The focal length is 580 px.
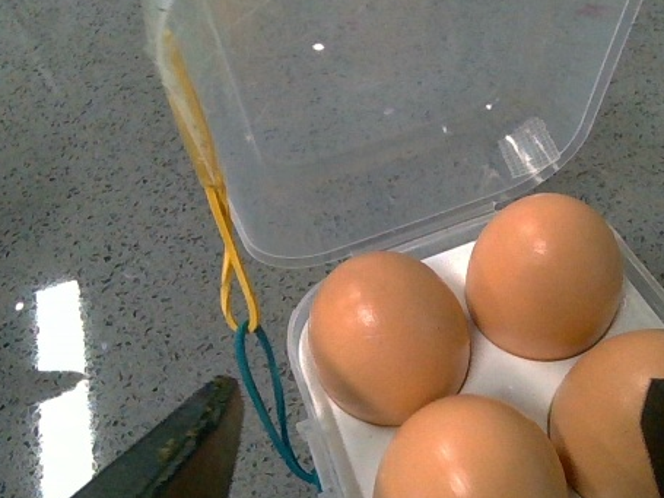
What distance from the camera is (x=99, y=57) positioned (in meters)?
0.333

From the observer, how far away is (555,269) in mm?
138

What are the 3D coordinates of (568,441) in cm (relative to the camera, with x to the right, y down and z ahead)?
(5.3, 4.3, 12.4)

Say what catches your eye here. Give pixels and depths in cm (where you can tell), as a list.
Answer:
- yellow cord (221,218)
- box (508,373): 14.8 cm

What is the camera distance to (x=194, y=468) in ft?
0.265

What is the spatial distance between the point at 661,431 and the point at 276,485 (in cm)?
11.8

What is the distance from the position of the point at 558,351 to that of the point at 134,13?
323 millimetres

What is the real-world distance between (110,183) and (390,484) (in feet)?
0.657

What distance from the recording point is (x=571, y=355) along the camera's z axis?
145mm

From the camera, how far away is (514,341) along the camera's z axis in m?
0.147

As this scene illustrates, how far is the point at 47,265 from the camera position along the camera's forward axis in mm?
241

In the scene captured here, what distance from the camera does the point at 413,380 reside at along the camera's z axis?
13.2cm

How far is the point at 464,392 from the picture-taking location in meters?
0.148

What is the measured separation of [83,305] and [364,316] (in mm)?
136

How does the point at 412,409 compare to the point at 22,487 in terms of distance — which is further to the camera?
the point at 22,487

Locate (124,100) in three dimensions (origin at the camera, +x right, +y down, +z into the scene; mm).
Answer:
(-104, -75, 305)

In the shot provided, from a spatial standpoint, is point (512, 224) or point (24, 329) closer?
point (512, 224)

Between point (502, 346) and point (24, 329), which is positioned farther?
point (24, 329)
